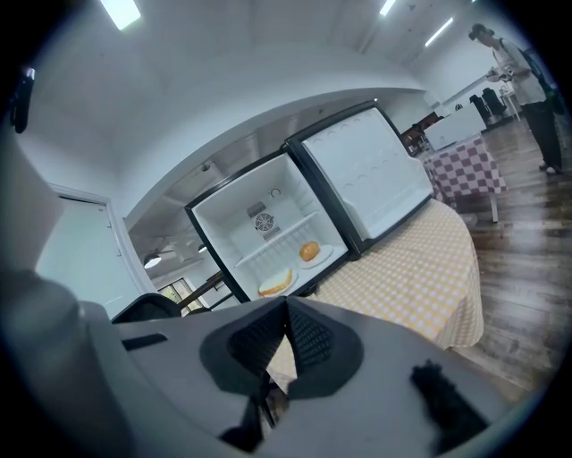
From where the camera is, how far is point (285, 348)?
278mm

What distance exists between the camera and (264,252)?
0.62 m

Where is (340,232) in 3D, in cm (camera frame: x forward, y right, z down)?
(45.8, 18.8, 1.2)

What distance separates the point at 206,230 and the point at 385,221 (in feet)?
1.90

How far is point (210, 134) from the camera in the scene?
1132mm

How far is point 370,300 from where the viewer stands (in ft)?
0.88

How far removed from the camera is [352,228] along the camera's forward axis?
0.42 metres

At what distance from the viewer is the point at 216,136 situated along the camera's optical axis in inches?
44.82

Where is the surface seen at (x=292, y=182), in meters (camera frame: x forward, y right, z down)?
(0.524, 0.024, -0.184)

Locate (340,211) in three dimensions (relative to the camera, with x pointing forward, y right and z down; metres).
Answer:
(0.414, 0.170, -0.055)

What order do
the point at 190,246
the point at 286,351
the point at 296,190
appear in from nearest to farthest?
the point at 286,351
the point at 296,190
the point at 190,246

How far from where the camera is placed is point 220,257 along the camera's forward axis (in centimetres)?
39.8

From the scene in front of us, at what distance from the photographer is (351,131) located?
1.227 ft

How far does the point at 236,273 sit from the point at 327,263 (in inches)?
12.39

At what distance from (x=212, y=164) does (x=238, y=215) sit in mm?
2908

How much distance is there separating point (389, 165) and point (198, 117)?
1864 mm

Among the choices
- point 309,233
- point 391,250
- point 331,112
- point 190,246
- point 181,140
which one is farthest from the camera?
point 190,246

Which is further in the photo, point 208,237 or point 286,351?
point 208,237

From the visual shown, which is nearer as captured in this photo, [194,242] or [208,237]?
[208,237]

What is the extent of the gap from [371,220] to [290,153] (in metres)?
0.34

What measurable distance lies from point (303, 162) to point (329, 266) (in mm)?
359

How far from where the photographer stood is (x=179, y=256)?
376.9cm

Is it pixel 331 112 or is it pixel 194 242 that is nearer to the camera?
pixel 331 112
